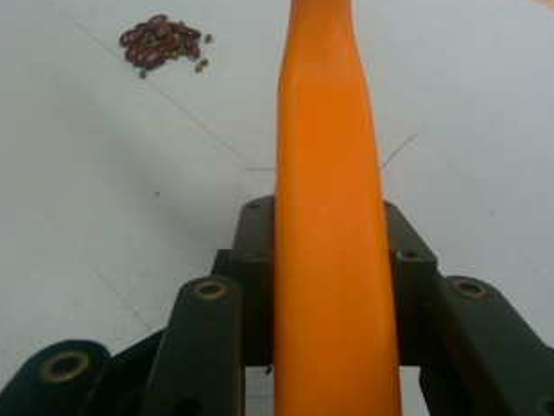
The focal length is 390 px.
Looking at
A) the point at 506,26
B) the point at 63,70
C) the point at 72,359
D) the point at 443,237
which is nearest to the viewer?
the point at 72,359

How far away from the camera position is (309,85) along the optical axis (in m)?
0.092

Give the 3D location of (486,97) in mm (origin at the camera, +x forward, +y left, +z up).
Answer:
(258, -141, 74)

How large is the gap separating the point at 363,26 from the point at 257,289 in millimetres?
267

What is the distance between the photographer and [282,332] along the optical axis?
7.2cm

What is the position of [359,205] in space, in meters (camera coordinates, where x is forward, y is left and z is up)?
(0.080, -0.017, 0.001)

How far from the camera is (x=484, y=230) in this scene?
0.204 meters

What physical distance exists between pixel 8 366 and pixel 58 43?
0.195 meters

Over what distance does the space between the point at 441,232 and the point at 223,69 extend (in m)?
0.165

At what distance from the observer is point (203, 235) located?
18.9cm

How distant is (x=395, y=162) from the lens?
223mm

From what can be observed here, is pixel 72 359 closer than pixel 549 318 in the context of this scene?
Yes

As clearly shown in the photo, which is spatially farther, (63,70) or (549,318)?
(63,70)

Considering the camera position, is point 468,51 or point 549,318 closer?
point 549,318

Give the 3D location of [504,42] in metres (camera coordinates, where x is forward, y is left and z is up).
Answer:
(0.292, -0.173, 0.126)

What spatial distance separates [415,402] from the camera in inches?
6.21

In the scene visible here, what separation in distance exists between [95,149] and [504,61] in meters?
0.282

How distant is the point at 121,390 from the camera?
0.209ft

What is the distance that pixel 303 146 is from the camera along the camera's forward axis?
86 mm

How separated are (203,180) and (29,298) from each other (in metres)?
0.094

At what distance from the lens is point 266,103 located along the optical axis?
0.238m

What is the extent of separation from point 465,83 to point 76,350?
0.919 ft

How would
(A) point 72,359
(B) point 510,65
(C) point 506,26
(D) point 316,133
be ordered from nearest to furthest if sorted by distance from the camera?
1. (A) point 72,359
2. (D) point 316,133
3. (B) point 510,65
4. (C) point 506,26
